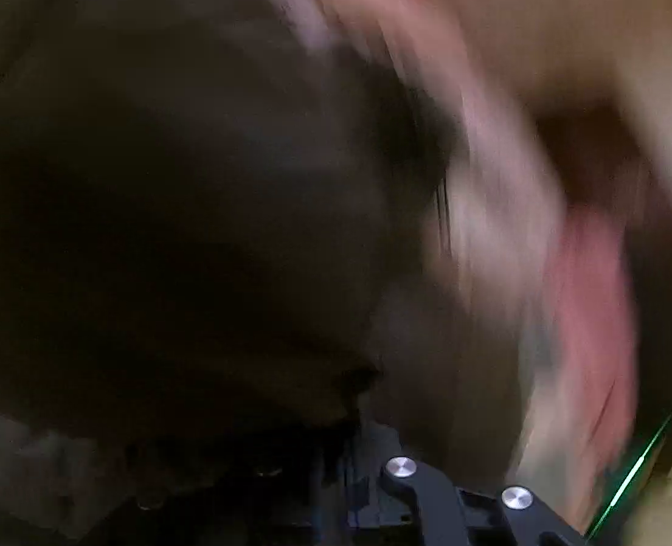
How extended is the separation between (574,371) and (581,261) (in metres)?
0.310

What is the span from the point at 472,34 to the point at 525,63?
29.5cm

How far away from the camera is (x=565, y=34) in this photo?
1.123 metres

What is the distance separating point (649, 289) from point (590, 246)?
0.743 ft

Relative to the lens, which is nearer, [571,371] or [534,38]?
[571,371]

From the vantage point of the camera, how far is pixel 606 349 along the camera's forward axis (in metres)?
0.768

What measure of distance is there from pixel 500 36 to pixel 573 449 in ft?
4.936

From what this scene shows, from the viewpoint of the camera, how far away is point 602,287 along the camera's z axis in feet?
2.722

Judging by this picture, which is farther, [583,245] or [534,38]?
[534,38]

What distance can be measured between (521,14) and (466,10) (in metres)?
0.241

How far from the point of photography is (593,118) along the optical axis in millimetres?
1354

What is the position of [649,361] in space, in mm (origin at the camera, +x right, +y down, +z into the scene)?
(778, 198, 662)

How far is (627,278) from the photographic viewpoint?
77.7 centimetres

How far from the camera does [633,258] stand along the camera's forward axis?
2.526 ft

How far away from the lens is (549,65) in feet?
4.234

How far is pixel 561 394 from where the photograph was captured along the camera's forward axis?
2.298 ft

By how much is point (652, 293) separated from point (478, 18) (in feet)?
3.893

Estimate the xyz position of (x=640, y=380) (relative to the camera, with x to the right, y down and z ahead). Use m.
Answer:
(0.758, 0.247, 0.671)

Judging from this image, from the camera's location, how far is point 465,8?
1.134 metres

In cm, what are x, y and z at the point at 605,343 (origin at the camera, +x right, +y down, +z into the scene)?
(70.1, 16.9, 77.5)
